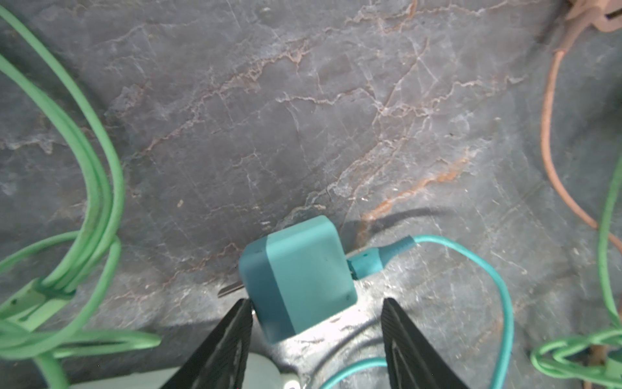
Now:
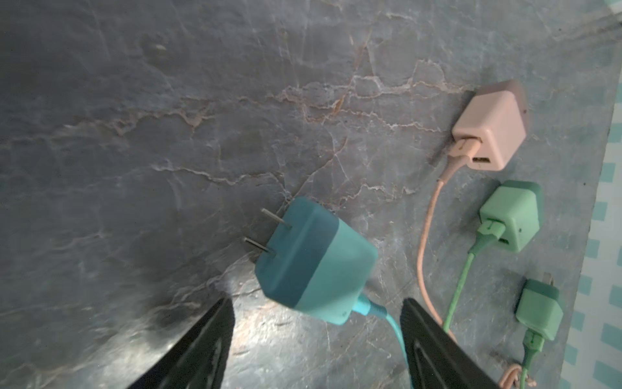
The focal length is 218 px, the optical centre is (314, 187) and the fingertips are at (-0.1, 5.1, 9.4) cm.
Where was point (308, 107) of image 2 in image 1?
[384, 19]
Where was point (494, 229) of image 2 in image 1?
out of view
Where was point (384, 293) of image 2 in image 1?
[504, 200]
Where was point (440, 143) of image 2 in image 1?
[550, 14]
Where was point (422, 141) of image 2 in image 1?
[522, 18]
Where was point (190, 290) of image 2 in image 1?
[317, 195]
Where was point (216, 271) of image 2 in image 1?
[333, 178]
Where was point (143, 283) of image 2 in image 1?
[285, 189]
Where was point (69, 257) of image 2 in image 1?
[241, 171]
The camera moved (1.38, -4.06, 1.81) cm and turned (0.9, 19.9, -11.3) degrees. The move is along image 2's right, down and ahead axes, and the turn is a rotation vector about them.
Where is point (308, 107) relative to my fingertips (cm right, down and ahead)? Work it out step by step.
Same point in image 1: (384, 19)
Lens distortion: small, but non-square pixels can throw off triangulation
Depth by eye ≈ 11.0 cm
Right of the camera ≈ -0.3 cm
Down from the camera ≈ -3.8 cm
From the fingertips = (right, down, depth) - fingertips = (-0.3, -3.8, 11.0) - (-0.1, 5.1, 9.4) = (-0.2, -8.9, 1.6) cm
Would the fingertips close on that exact spot? no
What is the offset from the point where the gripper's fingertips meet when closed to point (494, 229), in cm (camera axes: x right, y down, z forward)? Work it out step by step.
Same point in image 1: out of view, so can't triangulate
Depth by eye ≈ 17.1 cm
Right of the camera ≈ 14.1 cm
Down from the camera ≈ 3.1 cm
From the fingertips = (right, down, depth) - fingertips = (14.1, 3.1, 17.1) - (-0.1, 5.1, 9.4) = (14.2, -2.0, 7.7) cm
Would the fingertips close on that exact spot? no
